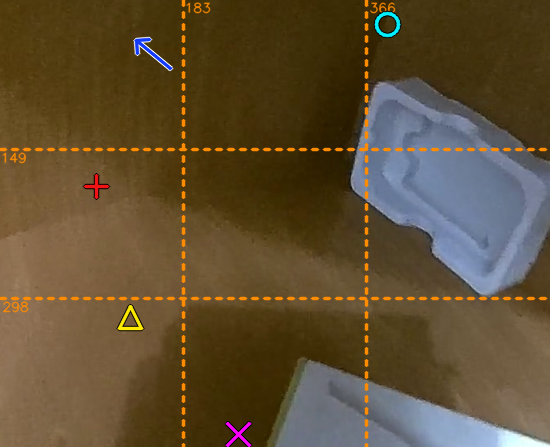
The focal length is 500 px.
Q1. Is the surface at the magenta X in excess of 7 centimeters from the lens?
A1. yes

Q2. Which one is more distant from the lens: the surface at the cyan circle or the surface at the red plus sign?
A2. Farther: the surface at the cyan circle

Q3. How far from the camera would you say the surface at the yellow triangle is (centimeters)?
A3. Somewhere near 19.4 centimeters.

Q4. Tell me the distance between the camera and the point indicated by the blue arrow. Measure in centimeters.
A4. It's about 21.4 centimeters away.

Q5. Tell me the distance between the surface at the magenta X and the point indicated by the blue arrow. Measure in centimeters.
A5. My estimate is 17.5 centimeters.

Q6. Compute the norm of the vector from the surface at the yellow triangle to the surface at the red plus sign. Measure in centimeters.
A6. About 8.3 centimeters.

